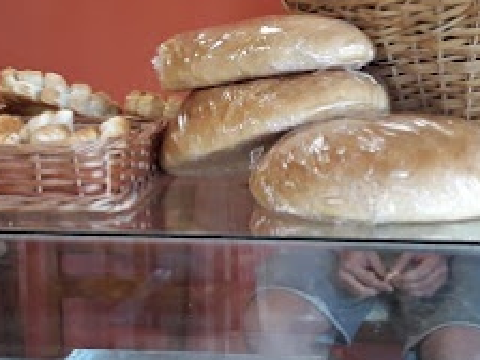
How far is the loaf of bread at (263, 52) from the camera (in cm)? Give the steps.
Endpoints: (151, 64), (366, 34)
Physical size ≈ 25.8 cm
Size in the image = √((366 − 151)² + (64 − 34)²) = 217 px
Focal length ≈ 820 px
Distance from the camera = focal length × physical size ÷ size in the image = 820 × 25.8 ÷ 217 = 97.5 cm
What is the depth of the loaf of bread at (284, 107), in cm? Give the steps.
Endpoints: (161, 142), (389, 105)
Physical size ≈ 27.1 cm
Size in the image = √((389 − 161)² + (142 − 105)²) = 231 px
Distance from the camera = focal length × physical size ÷ size in the image = 820 × 27.1 ÷ 231 = 96.2 cm
